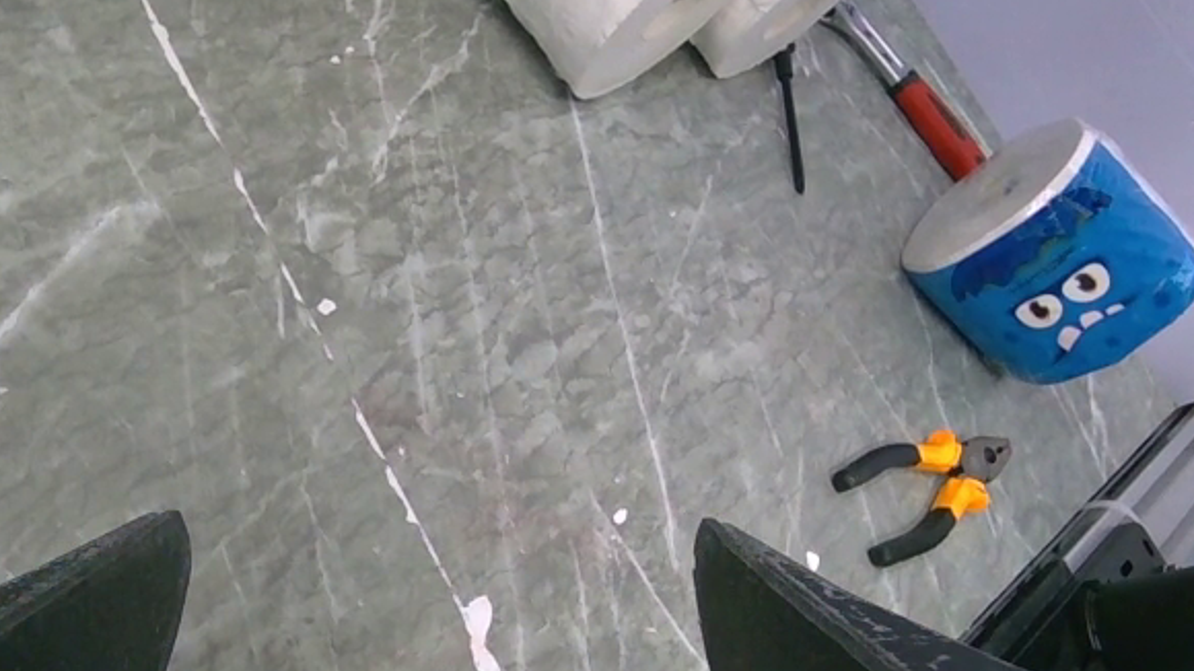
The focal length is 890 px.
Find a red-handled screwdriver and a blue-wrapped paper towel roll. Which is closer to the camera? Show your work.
Red-handled screwdriver: at (952, 143), depth ≈ 59.5 cm
Blue-wrapped paper towel roll: at (1055, 260), depth ≈ 45.5 cm
Depths: 45.5 < 59.5
Answer: blue-wrapped paper towel roll
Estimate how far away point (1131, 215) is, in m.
0.45
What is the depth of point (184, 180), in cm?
32.4
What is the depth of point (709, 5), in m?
0.44
